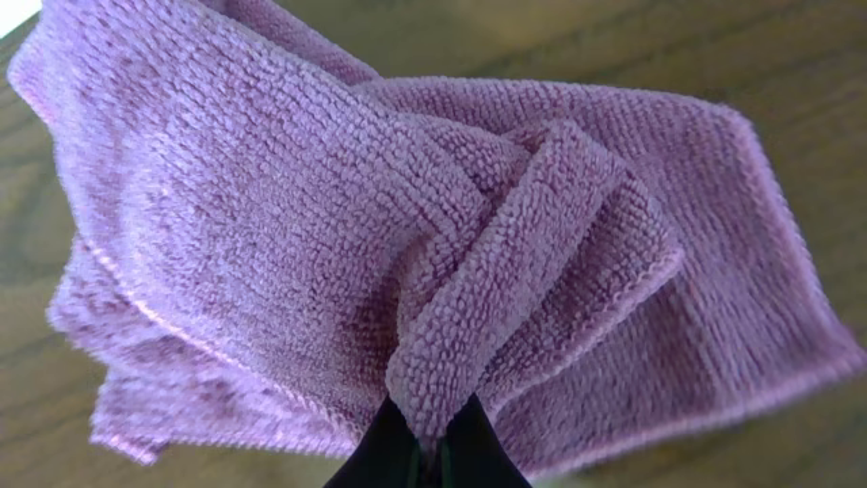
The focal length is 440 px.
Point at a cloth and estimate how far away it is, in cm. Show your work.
Position in the image: (428, 241)
Opposite edges: (77, 227), (806, 252)
Size in pixels = sqrt((806 - 77)^2 + (252 - 227)^2) = 729 px
Actual size: about 15.6 cm
Distance = focal length * actual size / size in pixels = 440 * 15.6 / 729 = 9.4 cm
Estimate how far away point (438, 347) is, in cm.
7.3
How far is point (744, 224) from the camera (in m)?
0.086
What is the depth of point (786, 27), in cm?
9.4
